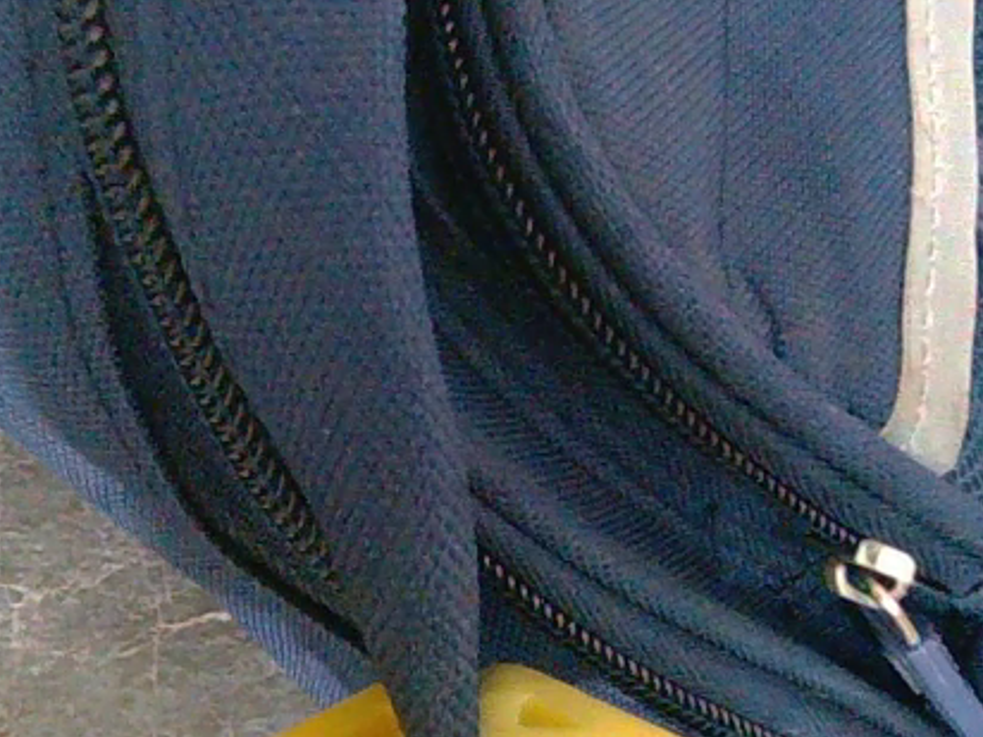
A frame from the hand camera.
To reach the zip slider at (876,578), does the bag at (569,242) need to go left or right, judging by the image?

Right

Will the fingertips stop short of the bag at (569,242) if the gripper is pushed forward 0.01 metres? Reply YES or NO.

YES

Which direction in the image, down or up, should the bag at (569,242) be moved toward the zip slider at (876,578)?

Down

